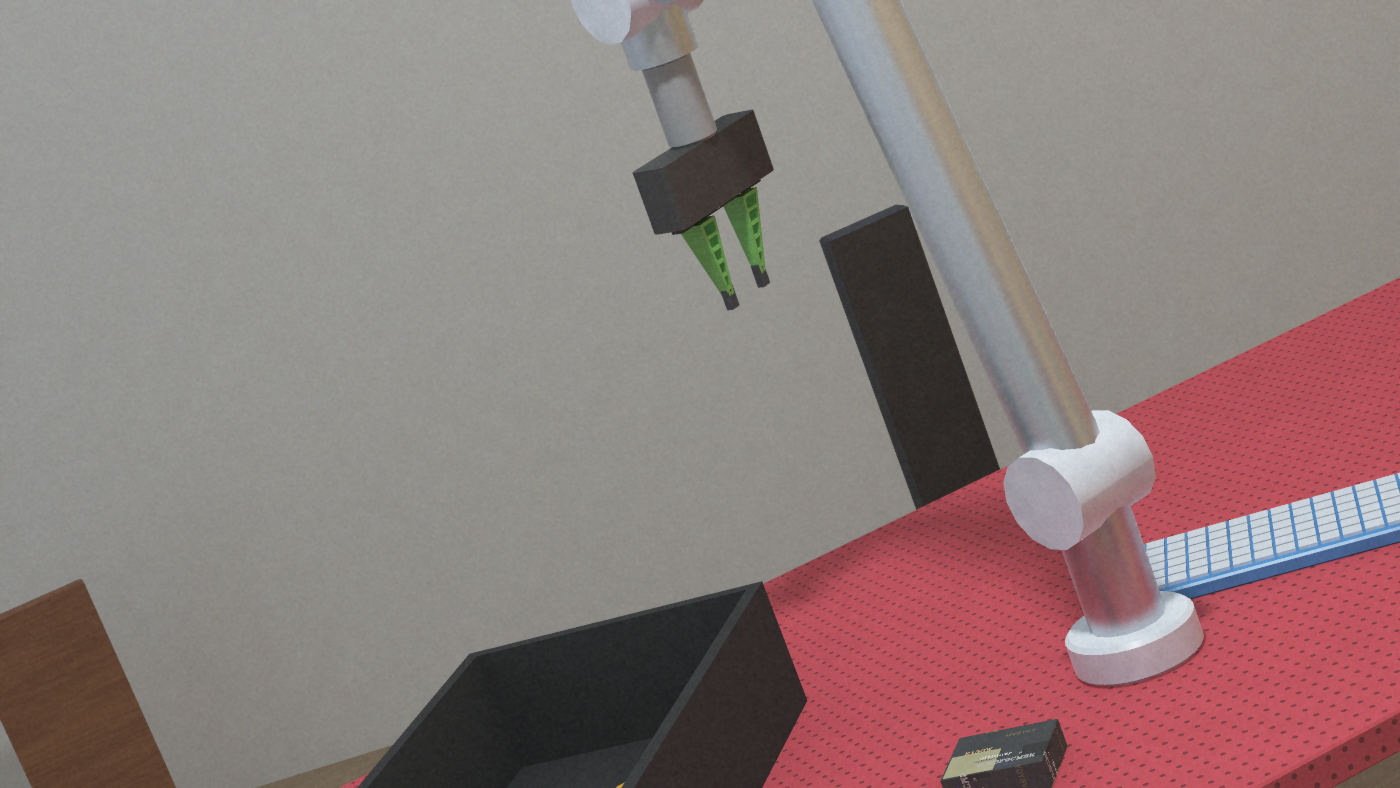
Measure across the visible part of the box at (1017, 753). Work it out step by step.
Actual span ≈ 8.7 cm
Edges: (953, 753), (1064, 753)
Span in the image = 1064 - 953 = 111 px
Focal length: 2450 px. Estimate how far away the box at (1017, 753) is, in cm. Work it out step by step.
Depth = focal length · actual span / span in the image = 2450 · 8.7 / 111 = 192.0 cm
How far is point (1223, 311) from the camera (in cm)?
426.4
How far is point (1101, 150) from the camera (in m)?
4.21
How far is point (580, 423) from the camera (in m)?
4.43
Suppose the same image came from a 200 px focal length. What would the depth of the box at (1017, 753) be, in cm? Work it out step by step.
Depth = focal length · actual span / span in the image = 200 · 8.7 / 111 = 15.7 cm
